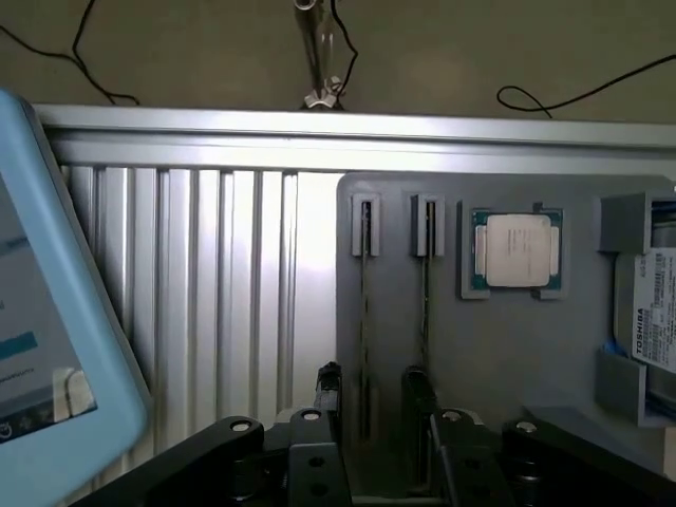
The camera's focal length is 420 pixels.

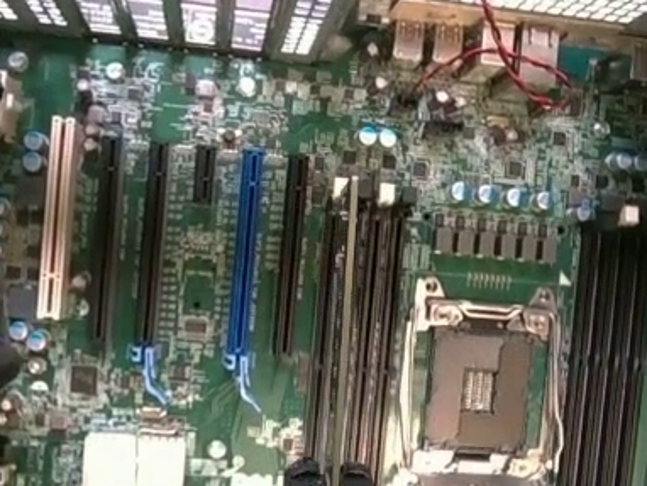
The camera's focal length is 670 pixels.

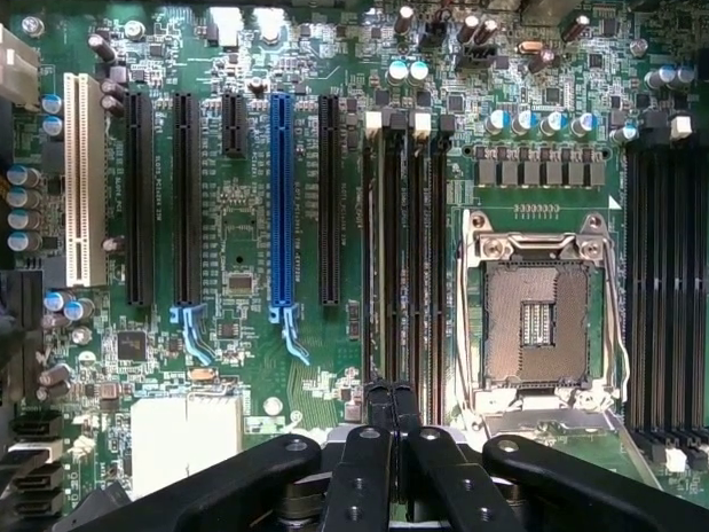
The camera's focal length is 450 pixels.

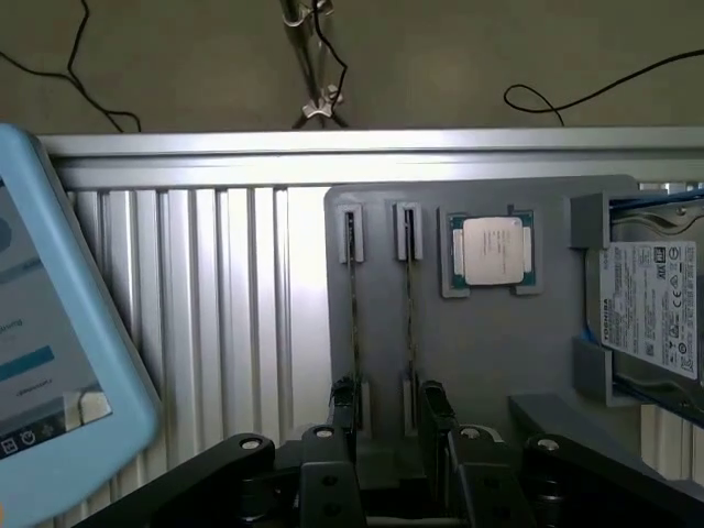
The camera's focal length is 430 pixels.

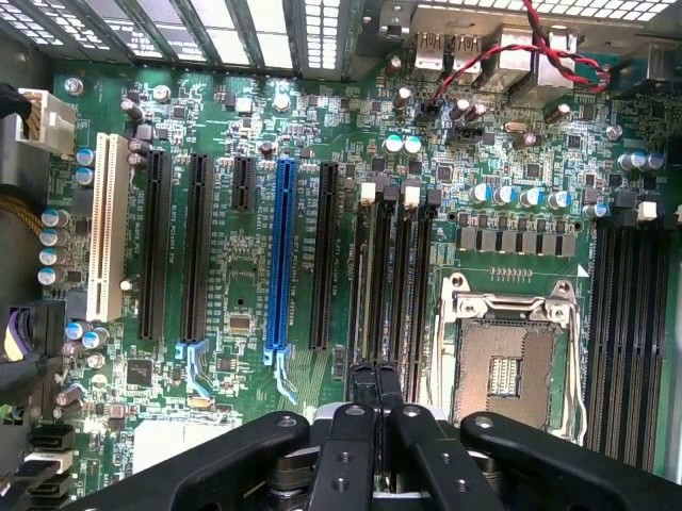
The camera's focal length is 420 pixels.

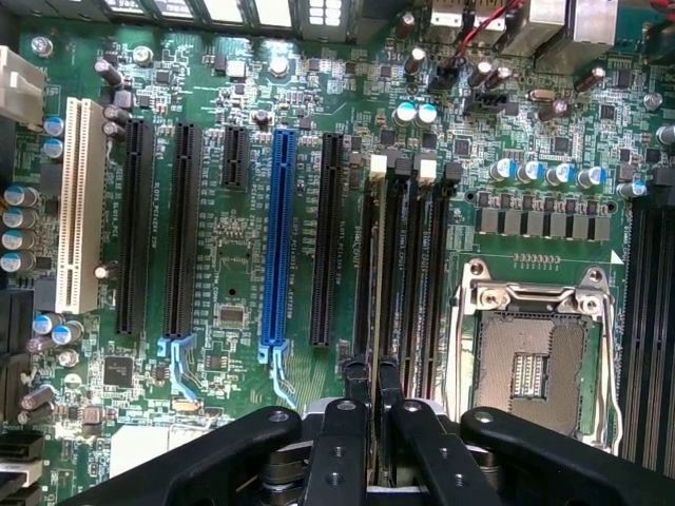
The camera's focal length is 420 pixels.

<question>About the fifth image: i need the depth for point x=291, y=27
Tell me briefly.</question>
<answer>Roughly 16.0 centimeters.</answer>
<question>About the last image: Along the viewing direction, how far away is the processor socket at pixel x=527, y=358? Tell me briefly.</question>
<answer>Estimated at 18.6 centimeters.</answer>
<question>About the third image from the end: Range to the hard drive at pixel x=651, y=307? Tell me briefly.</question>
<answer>Somewhere near 21.5 centimeters.</answer>
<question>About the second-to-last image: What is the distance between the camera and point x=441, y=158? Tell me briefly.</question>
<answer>Around 21.1 centimeters.</answer>
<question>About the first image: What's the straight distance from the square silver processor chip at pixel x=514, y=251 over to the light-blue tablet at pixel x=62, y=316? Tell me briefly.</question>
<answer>Somewhere around 25.3 centimeters.</answer>
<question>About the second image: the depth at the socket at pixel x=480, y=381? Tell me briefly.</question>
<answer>Looks like 31.7 centimeters.</answer>
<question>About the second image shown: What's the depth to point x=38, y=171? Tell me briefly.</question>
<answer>It's 28.4 centimeters away.</answer>
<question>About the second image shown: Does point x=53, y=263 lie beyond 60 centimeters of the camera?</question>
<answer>no</answer>
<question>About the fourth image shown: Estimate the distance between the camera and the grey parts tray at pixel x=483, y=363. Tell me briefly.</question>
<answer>About 28.5 centimeters.</answer>
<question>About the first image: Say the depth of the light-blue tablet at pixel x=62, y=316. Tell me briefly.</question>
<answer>22.1 centimeters from the camera.</answer>
